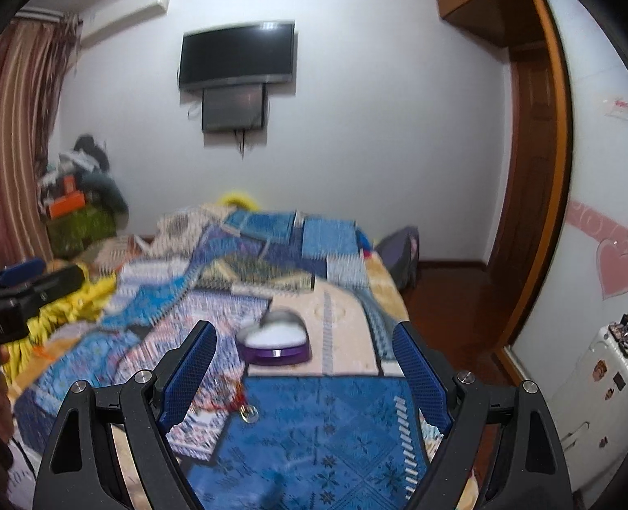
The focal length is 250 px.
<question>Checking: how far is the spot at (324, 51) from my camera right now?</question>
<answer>Depth: 1.205 m.</answer>
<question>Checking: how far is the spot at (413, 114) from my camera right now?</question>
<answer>Depth: 1.408 m.</answer>
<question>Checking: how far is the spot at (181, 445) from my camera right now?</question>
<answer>Depth: 0.169 m.</answer>
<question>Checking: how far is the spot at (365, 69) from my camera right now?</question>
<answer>Depth: 1.268 m.</answer>
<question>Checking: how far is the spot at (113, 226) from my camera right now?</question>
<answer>Depth: 1.478 m.</answer>
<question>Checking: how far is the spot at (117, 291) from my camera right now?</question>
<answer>Depth: 0.566 m.</answer>
